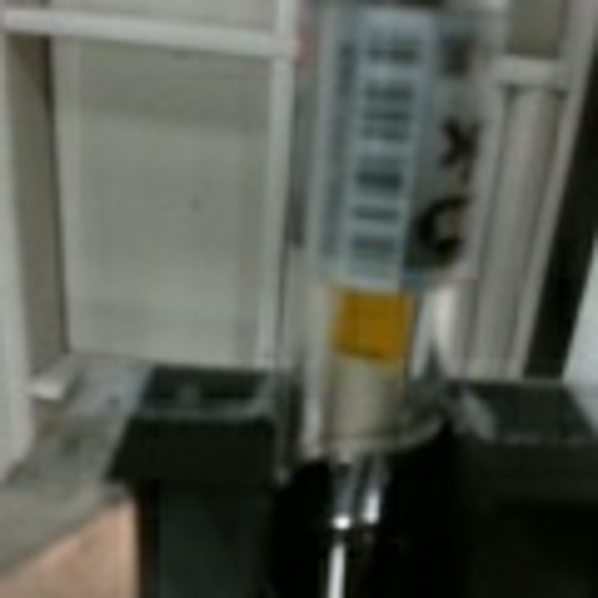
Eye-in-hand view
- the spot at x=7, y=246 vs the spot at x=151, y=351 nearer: spot at x=7, y=246
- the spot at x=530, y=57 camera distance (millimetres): 147
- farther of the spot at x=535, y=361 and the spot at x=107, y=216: spot at x=107, y=216
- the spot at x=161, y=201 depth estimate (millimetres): 174
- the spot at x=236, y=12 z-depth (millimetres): 156
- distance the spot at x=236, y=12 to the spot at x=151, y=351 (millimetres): 82
